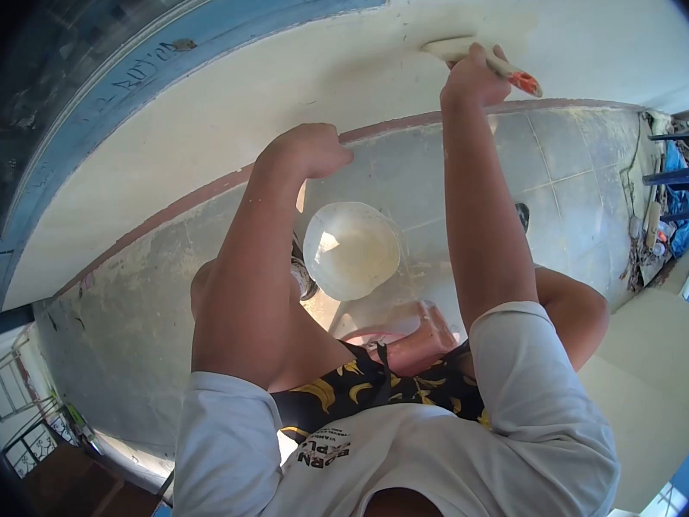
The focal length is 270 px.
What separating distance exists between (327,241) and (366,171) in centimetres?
23.5

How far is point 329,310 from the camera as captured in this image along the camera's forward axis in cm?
74.0

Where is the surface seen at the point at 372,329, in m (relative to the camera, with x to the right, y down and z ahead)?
(0.080, 0.208, 0.752)

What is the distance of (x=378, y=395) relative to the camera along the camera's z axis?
380mm

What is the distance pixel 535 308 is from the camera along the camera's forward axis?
0.647 ft

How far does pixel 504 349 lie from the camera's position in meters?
0.185

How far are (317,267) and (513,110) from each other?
0.815 m

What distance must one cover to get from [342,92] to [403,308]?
579mm

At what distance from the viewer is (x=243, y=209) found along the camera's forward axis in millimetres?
213

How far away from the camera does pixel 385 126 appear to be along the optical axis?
63.6 cm

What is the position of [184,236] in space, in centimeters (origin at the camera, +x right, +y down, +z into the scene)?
(-51.6, -7.0, 73.6)

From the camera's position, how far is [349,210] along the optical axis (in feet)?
1.898

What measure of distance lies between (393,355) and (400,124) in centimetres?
58.3

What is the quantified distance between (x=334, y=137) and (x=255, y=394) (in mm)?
261

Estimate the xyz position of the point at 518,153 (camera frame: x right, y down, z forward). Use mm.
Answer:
(566, -349, 680)

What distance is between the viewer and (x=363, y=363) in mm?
453

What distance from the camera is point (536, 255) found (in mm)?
706
